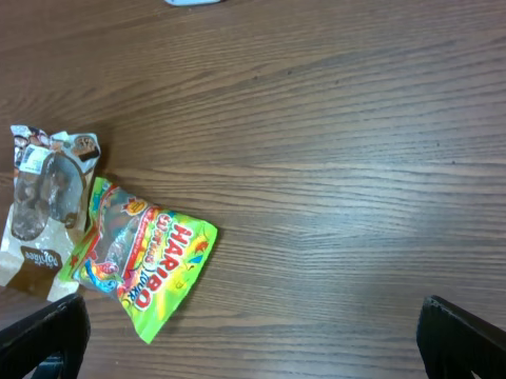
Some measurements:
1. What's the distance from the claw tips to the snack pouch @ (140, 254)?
approx 33.0cm
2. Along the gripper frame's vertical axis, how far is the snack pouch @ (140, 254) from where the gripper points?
down: 16.4cm
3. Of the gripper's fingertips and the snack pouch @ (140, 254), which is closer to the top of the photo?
the snack pouch @ (140, 254)
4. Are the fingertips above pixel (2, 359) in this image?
yes
